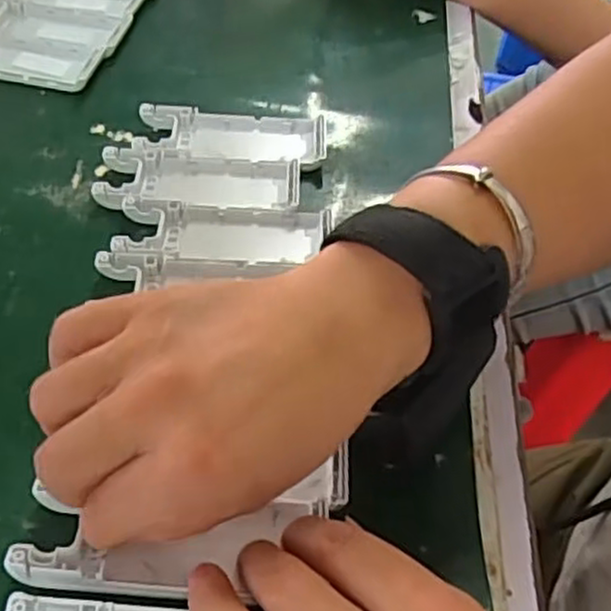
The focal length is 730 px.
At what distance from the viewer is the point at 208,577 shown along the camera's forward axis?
22.3 centimetres

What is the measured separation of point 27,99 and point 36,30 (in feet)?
0.225

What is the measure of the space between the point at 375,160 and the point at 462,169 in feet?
0.502

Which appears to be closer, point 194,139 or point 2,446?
point 2,446

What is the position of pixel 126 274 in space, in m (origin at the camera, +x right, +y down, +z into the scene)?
(-0.085, -0.015, 0.333)

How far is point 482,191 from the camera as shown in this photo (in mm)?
254

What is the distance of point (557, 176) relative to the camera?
0.859ft

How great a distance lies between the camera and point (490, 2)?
519 millimetres

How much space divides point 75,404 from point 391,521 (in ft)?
0.401

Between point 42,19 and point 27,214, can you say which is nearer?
point 27,214

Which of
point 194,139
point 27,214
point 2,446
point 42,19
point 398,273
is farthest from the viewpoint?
point 42,19

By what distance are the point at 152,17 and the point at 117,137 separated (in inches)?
4.87

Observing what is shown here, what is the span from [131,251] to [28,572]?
0.153m

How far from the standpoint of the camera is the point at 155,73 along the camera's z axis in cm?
44.1

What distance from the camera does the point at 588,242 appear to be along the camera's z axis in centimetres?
28.2

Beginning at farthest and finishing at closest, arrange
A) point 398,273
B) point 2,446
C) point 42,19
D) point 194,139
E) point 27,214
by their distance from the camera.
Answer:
1. point 42,19
2. point 194,139
3. point 27,214
4. point 2,446
5. point 398,273

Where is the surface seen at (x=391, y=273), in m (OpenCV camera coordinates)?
(0.026, -0.010, 0.230)

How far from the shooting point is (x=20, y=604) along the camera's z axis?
0.720ft

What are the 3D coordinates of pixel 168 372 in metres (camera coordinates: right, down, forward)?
(-0.040, 0.019, 0.204)

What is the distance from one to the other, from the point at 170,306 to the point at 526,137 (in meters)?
0.145

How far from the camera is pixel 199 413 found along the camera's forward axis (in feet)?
0.652

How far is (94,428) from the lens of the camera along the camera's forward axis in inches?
8.04
